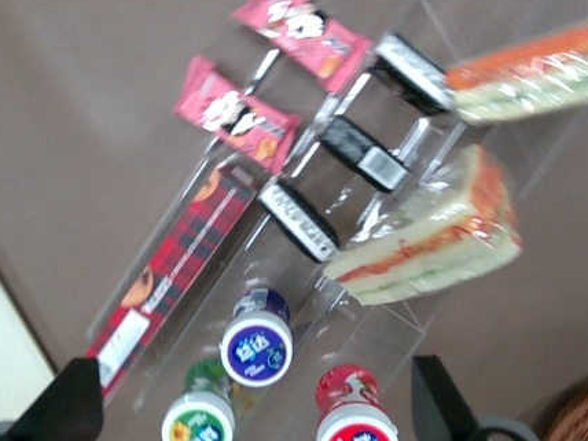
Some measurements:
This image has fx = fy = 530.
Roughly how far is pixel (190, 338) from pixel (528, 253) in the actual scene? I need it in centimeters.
About 37.6 cm.
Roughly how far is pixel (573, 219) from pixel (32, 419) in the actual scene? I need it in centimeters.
About 57.6 cm.
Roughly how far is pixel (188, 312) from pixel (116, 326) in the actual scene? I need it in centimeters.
About 11.5 cm.
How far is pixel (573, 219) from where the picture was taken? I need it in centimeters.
About 56.5 cm.
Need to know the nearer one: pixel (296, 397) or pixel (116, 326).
Pixel (116, 326).
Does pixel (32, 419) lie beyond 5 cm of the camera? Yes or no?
Yes.
